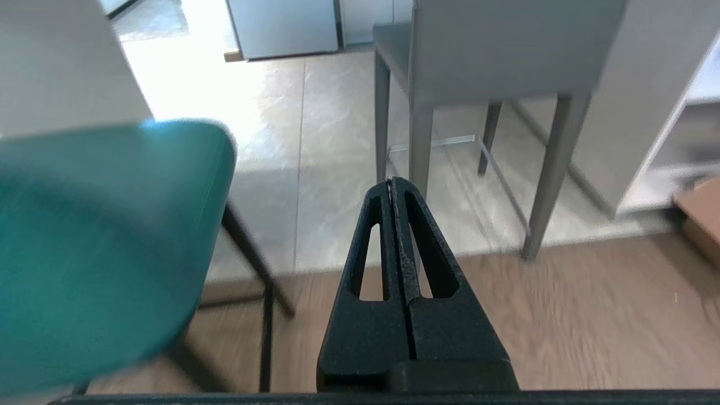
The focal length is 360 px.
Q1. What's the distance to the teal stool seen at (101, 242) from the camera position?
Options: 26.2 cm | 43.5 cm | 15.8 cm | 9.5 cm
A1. 26.2 cm

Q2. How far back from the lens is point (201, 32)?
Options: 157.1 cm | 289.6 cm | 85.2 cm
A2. 289.6 cm

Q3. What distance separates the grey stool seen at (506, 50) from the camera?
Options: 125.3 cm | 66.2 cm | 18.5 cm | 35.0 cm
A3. 66.2 cm

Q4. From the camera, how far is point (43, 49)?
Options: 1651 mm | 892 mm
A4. 892 mm

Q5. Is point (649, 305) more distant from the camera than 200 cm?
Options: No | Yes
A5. No

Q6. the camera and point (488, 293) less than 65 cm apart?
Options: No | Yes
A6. No

